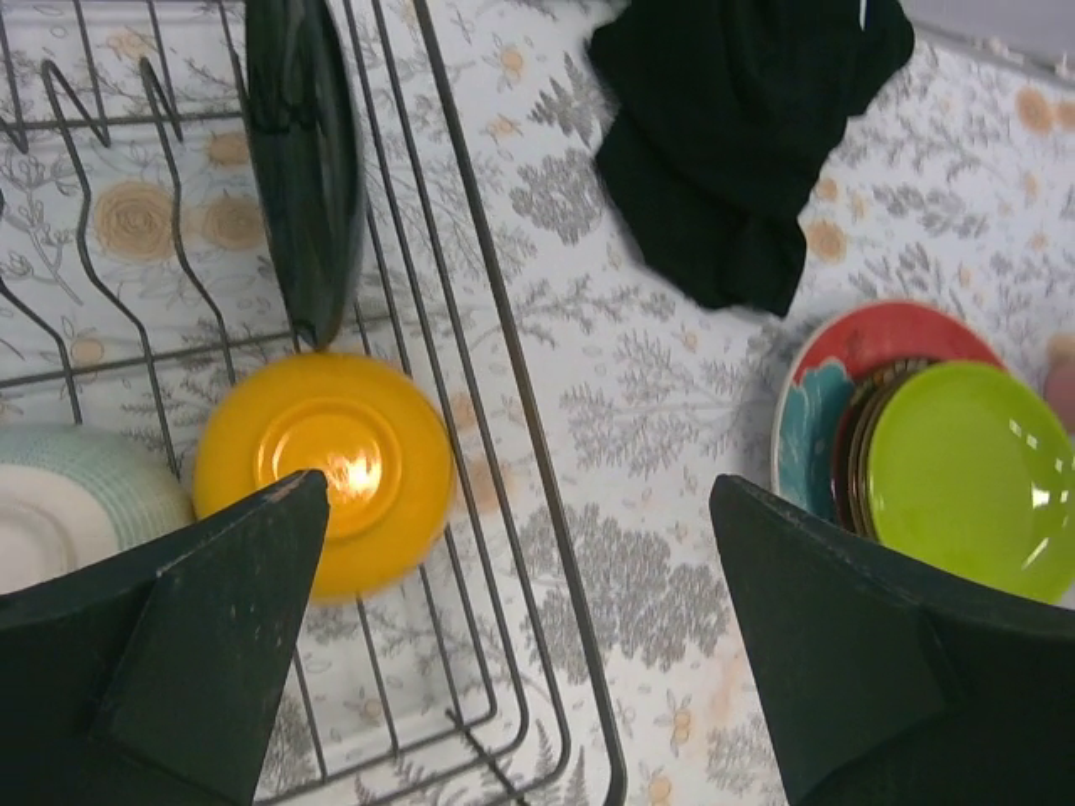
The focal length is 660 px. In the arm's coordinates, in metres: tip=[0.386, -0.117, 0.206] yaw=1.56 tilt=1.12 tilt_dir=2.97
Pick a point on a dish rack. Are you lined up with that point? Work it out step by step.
Dish rack: at (430, 692)
Going straight down, the gripper lands at: (424, 515)
Gap right in the image ≈ 0.019 m
Gap up in the image ≈ -0.079 m
Image right, in the arm's axes = (cos(yaw), sin(yaw)) = (cos(1.56), sin(1.56)) = (0.011, 1.000)
Image up, in the arm's axes = (-sin(yaw), cos(yaw)) = (-1.000, 0.011)
Move = gap right · image right + gap up · image up = 0.019 · (0.011, 1.000) + (-0.079) · (-1.000, 0.011) = (0.079, 0.018) m
Target = tip + move = (0.386, -0.117) + (0.079, 0.018) = (0.465, -0.099) m
Distance to move = √(0.079² + 0.018²) = 0.081 m
Lined up (within 0.02 m)? 0.081 ≥ 0.02, so no
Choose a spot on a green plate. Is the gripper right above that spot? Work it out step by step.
Green plate: at (971, 465)
Going straight down, the gripper lands at: (424, 515)
Gap right in the image ≈ 0.330 m
Gap up in the image ≈ 0.039 m
Image right, in the arm's axes = (cos(yaw), sin(yaw)) = (cos(1.56), sin(1.56)) = (0.011, 1.000)
Image up, in the arm's axes = (-sin(yaw), cos(yaw)) = (-1.000, 0.011)
Move = gap right · image right + gap up · image up = 0.330 · (0.011, 1.000) + 0.039 · (-1.000, 0.011) = (-0.035, 0.330) m
Target = tip + move = (0.386, -0.117) + (-0.035, 0.330) = (0.351, 0.213) m
Distance to move = √((-0.035)² + 0.330²) = 0.332 m
Lined up (within 0.02 m)? 0.332 ≥ 0.02, so no
